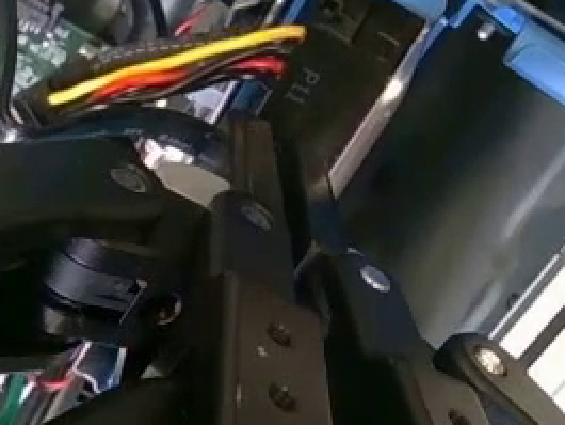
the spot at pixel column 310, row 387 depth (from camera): 8.6 centimetres
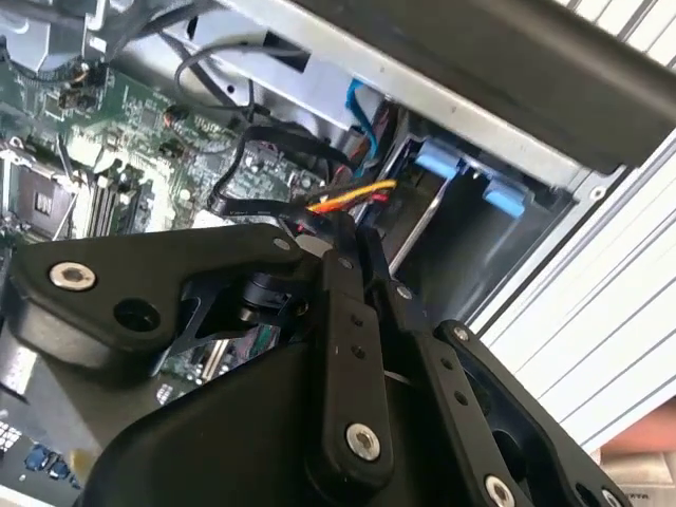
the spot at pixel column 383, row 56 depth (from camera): 14.1 centimetres
